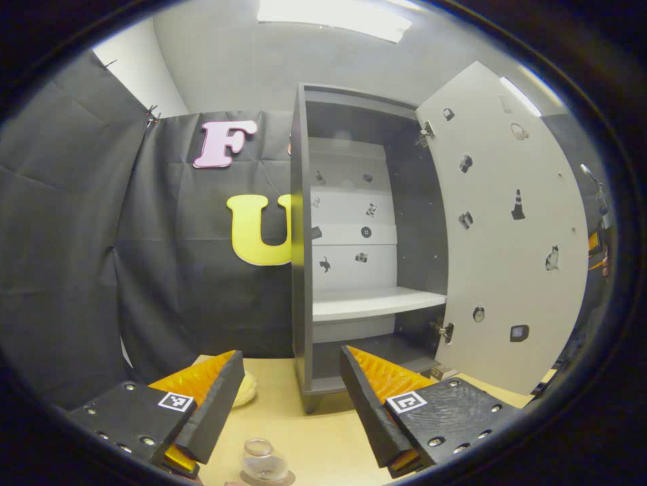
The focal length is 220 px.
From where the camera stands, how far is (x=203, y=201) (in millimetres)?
742

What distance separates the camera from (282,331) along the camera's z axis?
75.0 cm

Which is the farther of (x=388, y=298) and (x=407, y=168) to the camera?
(x=407, y=168)

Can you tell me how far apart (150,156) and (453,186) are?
115.8cm

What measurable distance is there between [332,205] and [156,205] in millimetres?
701

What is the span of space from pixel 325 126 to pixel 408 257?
0.558 metres

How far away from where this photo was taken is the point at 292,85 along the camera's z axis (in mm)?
1547

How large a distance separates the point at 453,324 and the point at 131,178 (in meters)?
1.311

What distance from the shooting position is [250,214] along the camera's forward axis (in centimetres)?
78.8

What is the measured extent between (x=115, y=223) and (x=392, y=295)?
3.460 feet

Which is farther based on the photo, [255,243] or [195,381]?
[255,243]

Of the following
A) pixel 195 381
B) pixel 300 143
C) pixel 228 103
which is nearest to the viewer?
pixel 195 381

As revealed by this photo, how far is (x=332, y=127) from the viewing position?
623mm

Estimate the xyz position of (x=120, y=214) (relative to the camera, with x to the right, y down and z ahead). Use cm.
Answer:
(-83.9, -14.7, 59.1)

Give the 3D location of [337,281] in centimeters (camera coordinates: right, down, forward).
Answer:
(5.0, 14.2, 70.1)

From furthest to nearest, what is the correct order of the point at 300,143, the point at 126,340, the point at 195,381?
the point at 126,340, the point at 300,143, the point at 195,381

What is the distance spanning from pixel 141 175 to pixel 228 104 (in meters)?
1.623

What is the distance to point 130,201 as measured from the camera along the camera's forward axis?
0.616 meters

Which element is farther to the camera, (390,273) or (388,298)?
(390,273)

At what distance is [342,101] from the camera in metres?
0.452

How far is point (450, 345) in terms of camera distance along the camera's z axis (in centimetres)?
42.0

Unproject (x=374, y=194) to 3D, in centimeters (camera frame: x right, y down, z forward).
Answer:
(19.1, -19.9, 76.0)

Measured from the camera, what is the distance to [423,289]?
0.595 m
